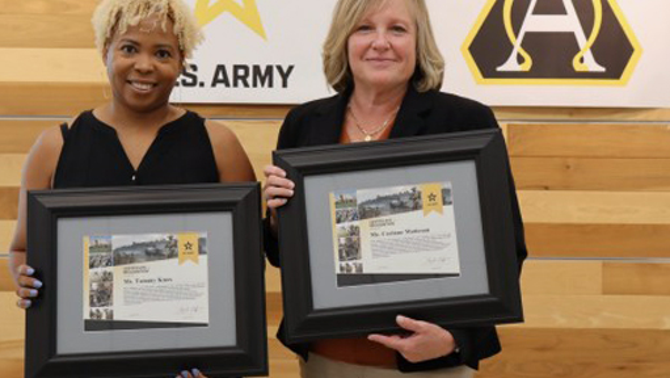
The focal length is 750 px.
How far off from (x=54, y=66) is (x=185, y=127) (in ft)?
3.86

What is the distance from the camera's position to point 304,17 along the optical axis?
2.63 meters

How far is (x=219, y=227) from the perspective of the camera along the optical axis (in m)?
1.59

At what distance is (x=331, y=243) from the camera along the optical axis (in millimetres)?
1558

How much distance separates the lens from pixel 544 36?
8.81 feet

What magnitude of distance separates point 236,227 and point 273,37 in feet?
3.97

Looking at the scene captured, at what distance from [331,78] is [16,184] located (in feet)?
4.86

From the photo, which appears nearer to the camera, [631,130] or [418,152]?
[418,152]

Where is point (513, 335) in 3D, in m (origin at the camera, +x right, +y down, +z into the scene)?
(0.65, 0.53, 2.78)

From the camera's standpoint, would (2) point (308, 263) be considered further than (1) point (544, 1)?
No

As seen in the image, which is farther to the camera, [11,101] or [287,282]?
[11,101]

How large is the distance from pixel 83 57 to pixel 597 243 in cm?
198

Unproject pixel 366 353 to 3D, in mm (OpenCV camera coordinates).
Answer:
(68, 359, 1655)

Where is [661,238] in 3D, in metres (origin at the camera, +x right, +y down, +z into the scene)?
(1.18, 0.18, 2.79)

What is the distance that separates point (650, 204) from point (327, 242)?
1.68m

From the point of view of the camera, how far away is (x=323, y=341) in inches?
67.4

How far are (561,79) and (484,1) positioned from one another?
1.27 feet

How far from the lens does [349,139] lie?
1.73 m

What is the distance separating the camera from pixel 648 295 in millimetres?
2793

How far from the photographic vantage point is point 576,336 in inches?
110

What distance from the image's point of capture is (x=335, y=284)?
1.55 m
